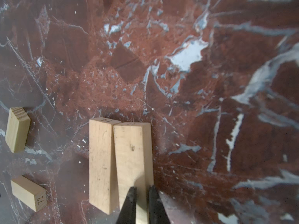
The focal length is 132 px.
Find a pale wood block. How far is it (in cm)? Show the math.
Pixel: (28, 193)
Endpoints: (22, 201), (35, 183)
Apparent size = sqrt((35 - 22)**2 + (201 - 183)**2) = 22 px
Physical size ~ 3.3 cm
Distance = focal length * physical size / apparent size = 132 * 3.3 / 22 = 19.8 cm
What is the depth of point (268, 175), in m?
0.071
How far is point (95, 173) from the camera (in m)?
0.115
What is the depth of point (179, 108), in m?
0.089
